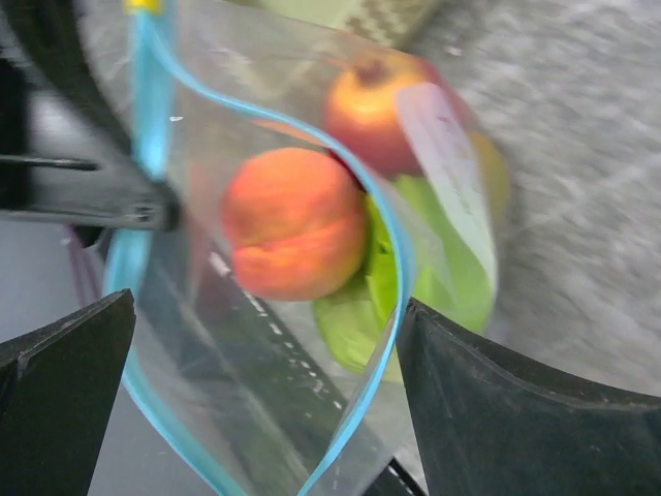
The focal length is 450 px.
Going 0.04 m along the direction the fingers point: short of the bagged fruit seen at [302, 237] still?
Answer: Yes
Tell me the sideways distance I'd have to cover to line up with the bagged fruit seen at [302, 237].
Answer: 16 mm right or so.
